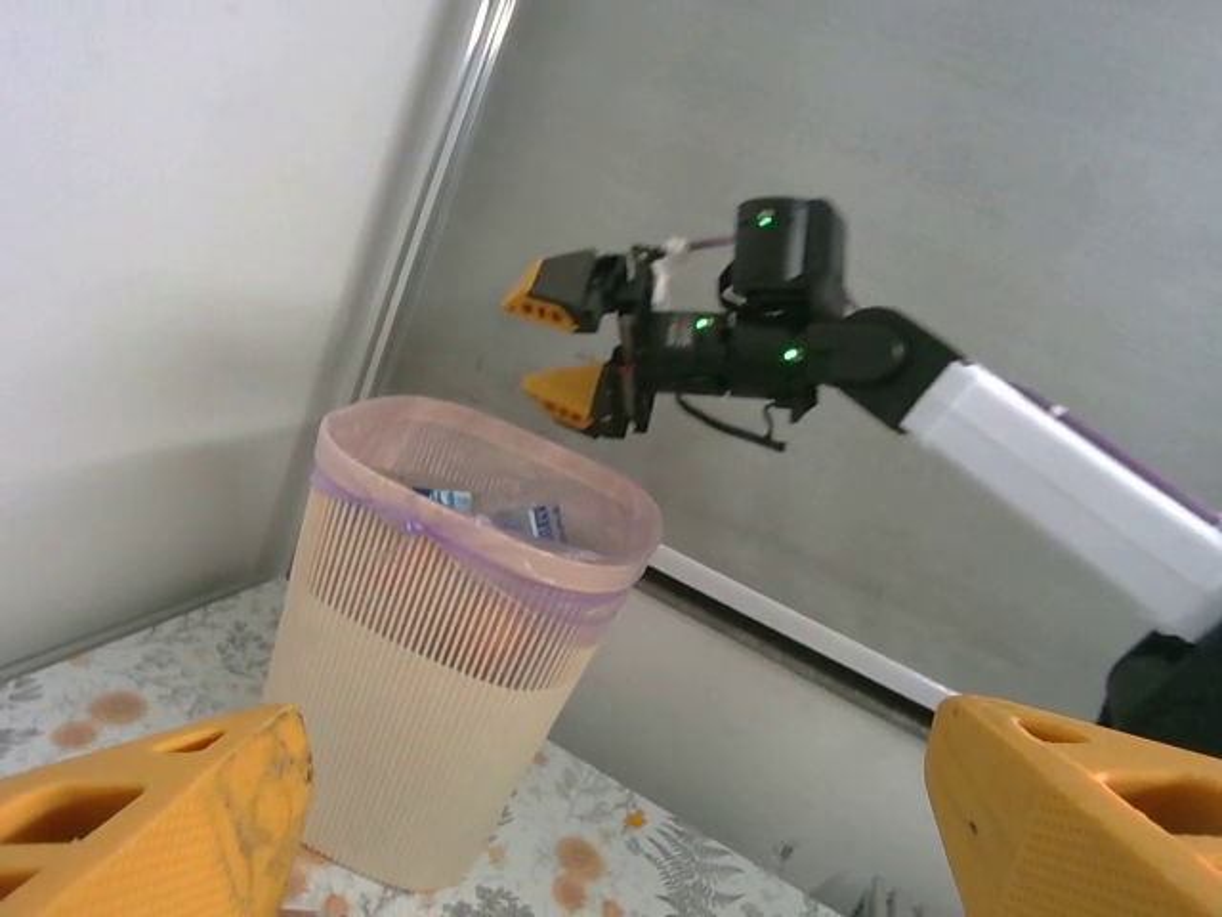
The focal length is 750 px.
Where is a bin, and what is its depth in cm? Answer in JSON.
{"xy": [438, 671], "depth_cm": 48.6}
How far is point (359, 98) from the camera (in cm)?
73.5
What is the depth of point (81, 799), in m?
0.072
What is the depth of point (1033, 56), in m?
0.667
